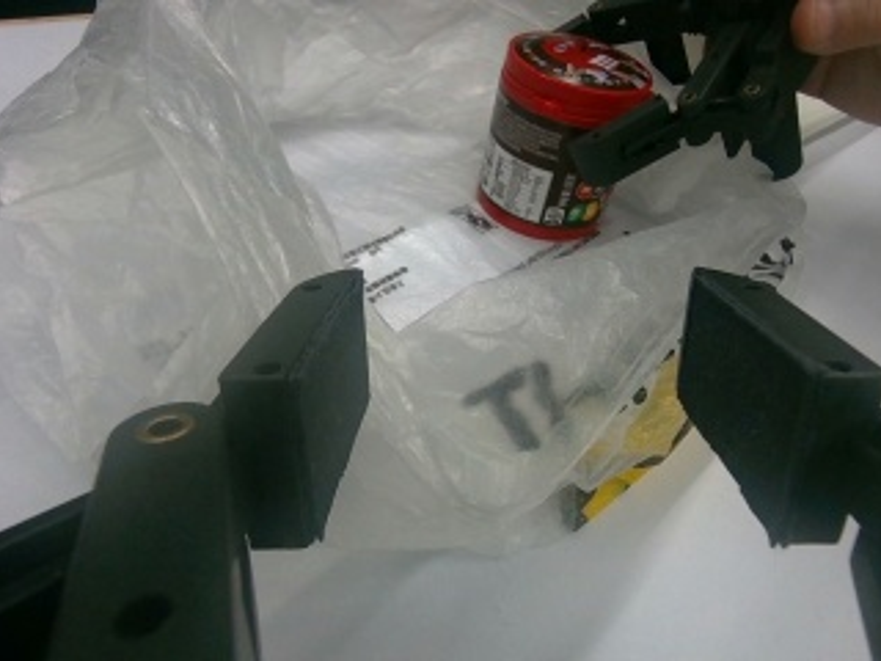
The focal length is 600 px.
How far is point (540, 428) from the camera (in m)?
0.148
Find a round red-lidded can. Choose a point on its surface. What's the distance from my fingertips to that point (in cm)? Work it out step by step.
Where the fingertips would meet: pixel (514, 305), depth: about 10.8 cm
Round red-lidded can: pixel (574, 81), depth: about 23.9 cm
Ahead = object depth - fingertip depth = 23.9 - 10.8 = 13.1 cm
Right of the fingertips: about 3.0 cm
Down from the fingertips: about -9.5 cm
Straight-line distance = sqrt(ahead^2 + right^2 + down^2) = sqrt(13.1^2 + 3.0^2 + (-9.5)^2) = 16.5 cm
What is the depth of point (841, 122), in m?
0.479
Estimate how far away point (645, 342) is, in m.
0.161
